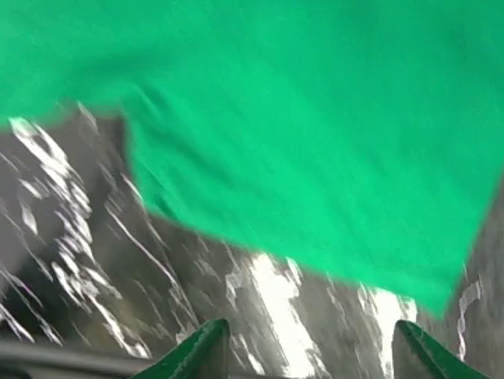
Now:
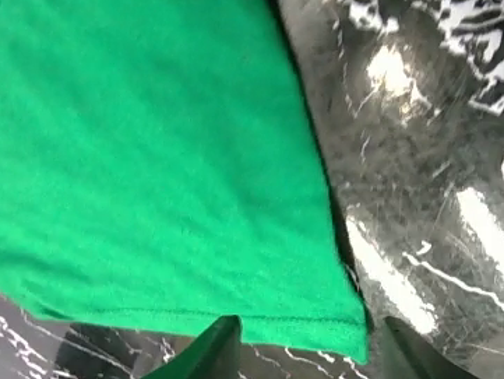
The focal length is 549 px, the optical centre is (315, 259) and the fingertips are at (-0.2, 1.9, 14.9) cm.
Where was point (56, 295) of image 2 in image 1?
[188, 190]
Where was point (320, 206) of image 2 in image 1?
[496, 173]
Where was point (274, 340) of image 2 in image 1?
[364, 278]
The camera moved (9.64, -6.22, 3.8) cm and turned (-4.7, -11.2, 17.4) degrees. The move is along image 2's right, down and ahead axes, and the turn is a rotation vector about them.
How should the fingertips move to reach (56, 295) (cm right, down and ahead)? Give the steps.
Match in image 1: (188, 190)
Lens distortion: small
Without the rotation = (188, 190) rotated by (4.7, 11.2, -17.4) degrees = (274, 172)
Disparity in x = 274 − 56 = 218 px
Pixels from centre = 274 − 315 = -41 px
Depth = (focal length × move right − pixels from centre × move ahead) ÷ disparity = (549 × 9.64 − (-41) × 3.8) ÷ 218 = (5292.36 − (-155.8)) ÷ 218 = 5448.16 ÷ 218 = 25.0 cm
Right of the camera = (x − centre x) × depth ÷ focal length = (56 − 315) × 25.0 ÷ 549 = -11.8 cm
Down from the camera = (y − centre y) × depth ÷ focal length = (295 − 259) × 25.0 ÷ 549 = 1.6 cm
From the fingertips = (right, down, depth) − fingertips = (-11.8, 1.6, 25.0) − (-0.2, 1.9, 14.9) = (-11.6, -0.3, 10.1) cm
Between the fingers? no
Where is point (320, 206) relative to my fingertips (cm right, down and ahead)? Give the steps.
Match in image 1: (496, 173)
Lens distortion: small
Without the rotation = (496, 173) rotated by (4.7, 11.2, -17.4) degrees = (582, 44)
Disparity in x = 582 − 320 = 262 px
Pixels from centre = 582 − 315 = 267 px
Depth = (focal length × move right − pixels from centre × move ahead) ÷ disparity = (549 × 9.64 − 267 × 3.8) ÷ 262 = (5292.36 − 1014.6) ÷ 262 = 4277.76 ÷ 262 = 16.3 cm
Right of the camera = (x − centre x) × depth ÷ focal length = (320 − 315) × 16.3 ÷ 549 = 0.1 cm
Down from the camera = (y − centre y) × depth ÷ focal length = (206 − 259) × 16.3 ÷ 549 = -1.6 cm
From the fingertips = (right, down, depth) − fingertips = (0.1, -1.6, 16.3) − (-0.2, 1.9, 14.9) = (0.3, -3.5, 1.4) cm
Between the fingers? no
